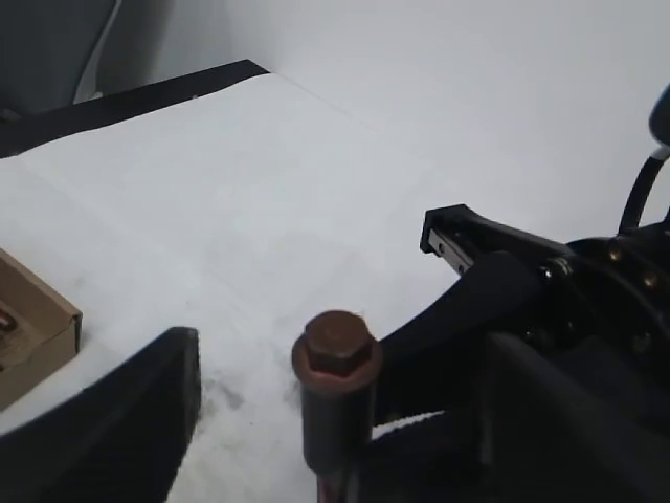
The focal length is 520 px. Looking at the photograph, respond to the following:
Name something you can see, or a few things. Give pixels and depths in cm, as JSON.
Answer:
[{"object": "bench", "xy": [263, 169], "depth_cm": 56.7}]

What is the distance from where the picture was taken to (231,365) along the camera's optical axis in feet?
1.224

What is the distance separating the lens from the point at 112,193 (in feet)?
1.559

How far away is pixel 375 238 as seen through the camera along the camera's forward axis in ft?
1.729

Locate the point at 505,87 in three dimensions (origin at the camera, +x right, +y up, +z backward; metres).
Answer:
(0.195, 0.164, -0.601)

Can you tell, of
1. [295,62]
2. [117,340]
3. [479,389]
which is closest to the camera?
[479,389]

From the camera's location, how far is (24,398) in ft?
1.034

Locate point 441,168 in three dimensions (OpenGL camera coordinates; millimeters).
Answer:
(138, 80, -676)

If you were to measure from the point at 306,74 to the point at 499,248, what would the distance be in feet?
1.984

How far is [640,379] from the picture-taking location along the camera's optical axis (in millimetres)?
123

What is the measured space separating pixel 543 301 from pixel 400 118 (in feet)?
1.850

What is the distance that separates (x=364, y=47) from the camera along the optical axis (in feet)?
2.209

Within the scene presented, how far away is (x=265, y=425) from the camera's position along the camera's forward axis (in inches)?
13.60

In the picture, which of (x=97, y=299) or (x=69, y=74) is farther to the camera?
(x=69, y=74)

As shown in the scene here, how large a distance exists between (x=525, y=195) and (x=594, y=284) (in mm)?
517

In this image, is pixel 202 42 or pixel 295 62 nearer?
pixel 295 62

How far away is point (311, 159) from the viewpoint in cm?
60.7

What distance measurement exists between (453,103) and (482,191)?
0.116 m
